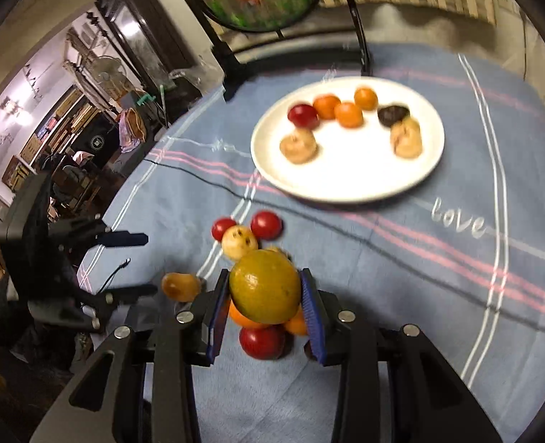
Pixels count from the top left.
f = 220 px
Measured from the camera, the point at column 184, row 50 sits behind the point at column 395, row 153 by 36 inches.
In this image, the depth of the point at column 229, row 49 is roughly 17 inches.
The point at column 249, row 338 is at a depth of 6 inches.
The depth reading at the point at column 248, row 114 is 16 inches.
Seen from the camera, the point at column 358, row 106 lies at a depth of 10 inches.
